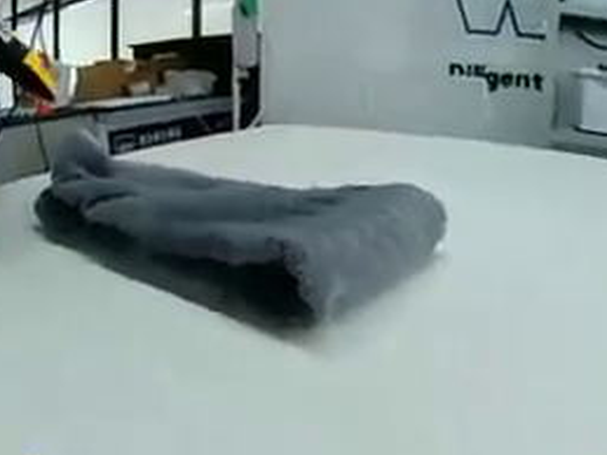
How far is the surface at x=191, y=87 from where the picture was taken? In inches, please. Answer: 106.9 in.
For my depth test, please say which of the surface at x=160, y=158 and the surface at x=369, y=228 is the farther object. Answer: The surface at x=160, y=158.
Which of the two, the surface at x=326, y=94 or the surface at x=125, y=275, is further from the camera? Answer: The surface at x=326, y=94.
distance the surface at x=22, y=430 and the surface at x=369, y=228
In inches, please. Answer: 8.7 in.
Let me check the distance from the surface at x=326, y=94 to the surface at x=160, y=158. In inches, please. Answer: 77.8 in.
Please tell me the depth of the surface at x=270, y=226 as seen from the camera. In inches, please. Answer: 11.7 in.
